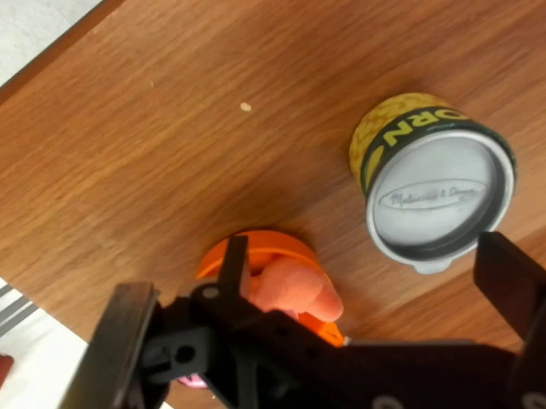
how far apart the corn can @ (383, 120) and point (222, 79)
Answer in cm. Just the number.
8
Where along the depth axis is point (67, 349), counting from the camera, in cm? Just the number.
132
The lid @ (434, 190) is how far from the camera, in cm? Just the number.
18
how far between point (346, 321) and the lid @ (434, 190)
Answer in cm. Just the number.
14
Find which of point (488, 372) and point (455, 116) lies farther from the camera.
point (455, 116)
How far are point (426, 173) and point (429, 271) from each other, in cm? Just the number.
5
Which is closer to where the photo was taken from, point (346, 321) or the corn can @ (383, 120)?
corn can @ (383, 120)
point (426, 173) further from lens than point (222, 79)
no
